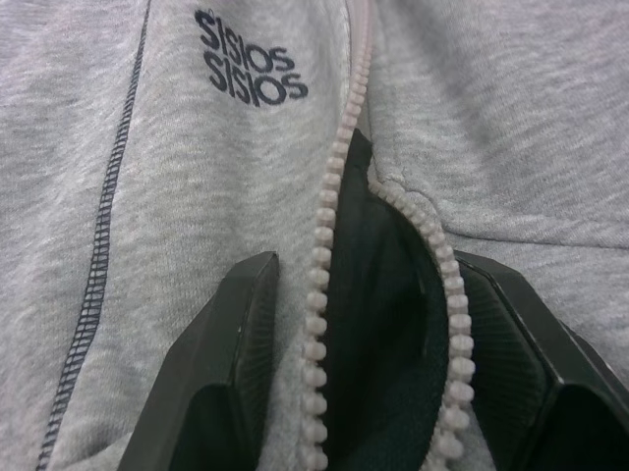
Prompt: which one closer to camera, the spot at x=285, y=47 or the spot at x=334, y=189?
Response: spot at x=334, y=189

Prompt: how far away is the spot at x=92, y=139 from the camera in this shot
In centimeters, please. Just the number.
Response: 11.8

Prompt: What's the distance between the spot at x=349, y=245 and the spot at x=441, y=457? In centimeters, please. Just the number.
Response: 4.7

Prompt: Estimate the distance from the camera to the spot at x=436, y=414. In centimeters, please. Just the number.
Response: 7.1

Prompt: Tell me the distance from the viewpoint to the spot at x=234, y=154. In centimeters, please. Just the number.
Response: 11.2

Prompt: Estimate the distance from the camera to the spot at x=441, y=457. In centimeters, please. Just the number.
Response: 6.4

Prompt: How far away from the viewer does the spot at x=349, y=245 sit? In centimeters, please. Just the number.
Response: 9.2

